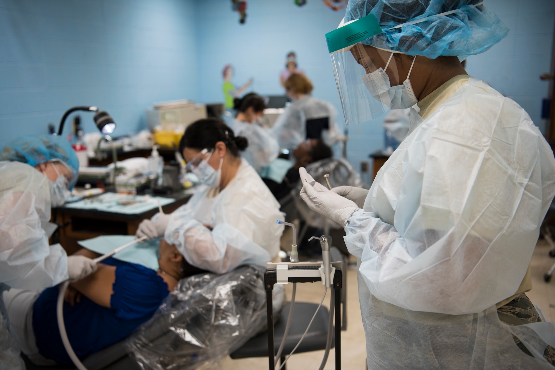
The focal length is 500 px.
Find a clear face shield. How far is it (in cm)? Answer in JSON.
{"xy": [365, 73], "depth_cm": 119.1}
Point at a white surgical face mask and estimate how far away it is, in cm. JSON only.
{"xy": [389, 92], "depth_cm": 116.5}
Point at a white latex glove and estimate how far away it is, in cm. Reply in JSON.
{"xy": [325, 200], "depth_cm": 122.6}
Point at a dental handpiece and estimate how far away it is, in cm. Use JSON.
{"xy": [325, 258], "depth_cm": 116.0}
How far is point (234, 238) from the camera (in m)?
1.703
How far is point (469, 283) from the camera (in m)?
0.978
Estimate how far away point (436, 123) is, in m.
1.006
